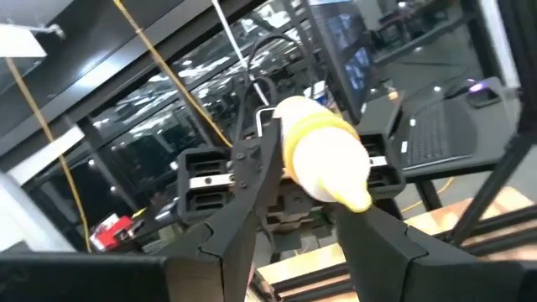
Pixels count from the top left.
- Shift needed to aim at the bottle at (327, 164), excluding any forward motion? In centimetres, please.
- right 0.9 cm, then up 2.1 cm
